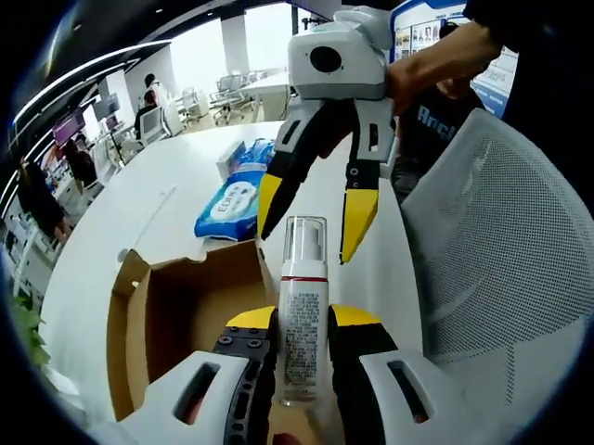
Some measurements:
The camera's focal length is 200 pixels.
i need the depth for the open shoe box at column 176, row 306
About 0.216 m.
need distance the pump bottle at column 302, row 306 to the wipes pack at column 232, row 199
About 0.296 m.
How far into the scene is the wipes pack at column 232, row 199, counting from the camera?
About 0.348 m.
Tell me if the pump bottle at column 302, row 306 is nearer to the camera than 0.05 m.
No.
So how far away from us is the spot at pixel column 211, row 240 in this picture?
About 0.332 m.
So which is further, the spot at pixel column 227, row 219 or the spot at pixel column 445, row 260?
The spot at pixel column 227, row 219.
